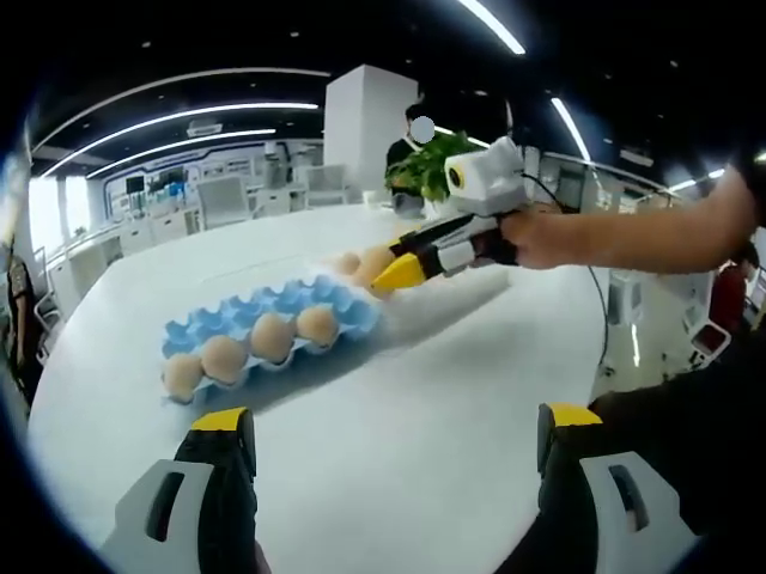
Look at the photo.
Horizontal move in the image needed to bring the blue egg tray @ (x=235, y=316) to the potted plant: right.
the depth move for the potted plant to reach the brown egg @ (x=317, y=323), relative to the camera, is closer
Distance to the camera of the potted plant, compared with the blue egg tray @ (x=235, y=316): farther.
